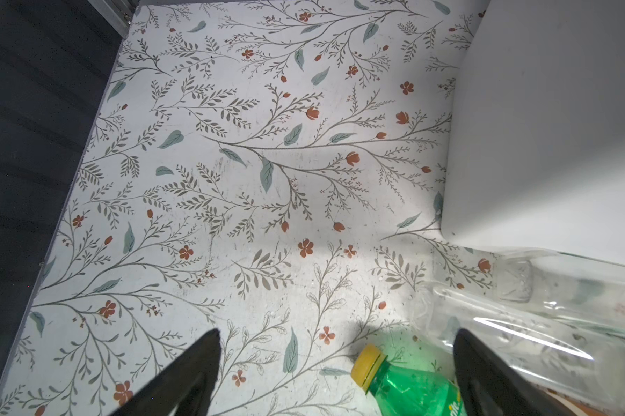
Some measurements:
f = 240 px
### Lateral shift needed to align the end effector with the yellow-capped green bottle located at (411, 393)?
2.2 in right

### How far is the yellow-capped green bottle located at (411, 393) in front of your fingers, counting only the gripper's forward direction?
1.4 in

### Compute the up-down displacement of the yellow-capped green bottle located at (411, 393) from the gripper's pointing axis in the gripper's own frame.
3.9 in down

